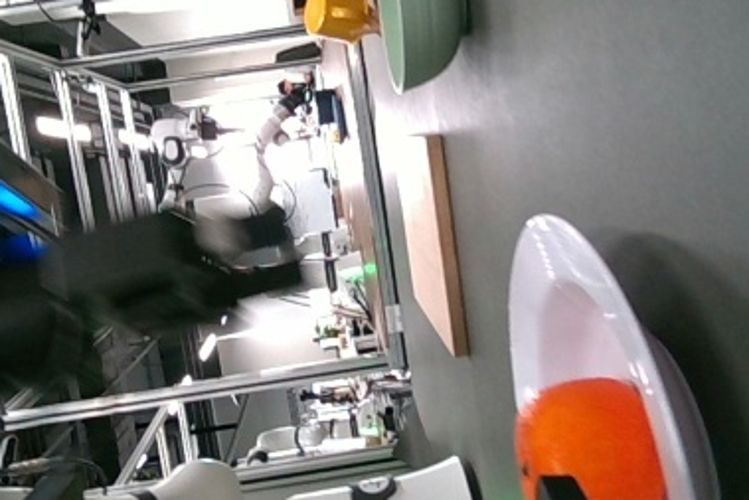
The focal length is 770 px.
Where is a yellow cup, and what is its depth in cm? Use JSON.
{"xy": [336, 14], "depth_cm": 104.1}
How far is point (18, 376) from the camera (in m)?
0.361
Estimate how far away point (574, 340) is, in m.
0.384
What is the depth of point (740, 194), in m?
0.244
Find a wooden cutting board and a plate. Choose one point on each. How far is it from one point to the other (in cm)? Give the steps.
Wooden cutting board: at (421, 159), depth: about 84.0 cm
Plate: at (574, 327), depth: about 37.8 cm
Offset in the image plane: about 12.9 cm
Depth offset = 84.0 - 37.8 = 46.2 cm
Total distance = sqrt(offset in the image plane^2 + depth offset^2) = sqrt(12.9^2 + 46.2^2) = 48.0 cm
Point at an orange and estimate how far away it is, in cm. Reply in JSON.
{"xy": [583, 429], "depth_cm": 30.7}
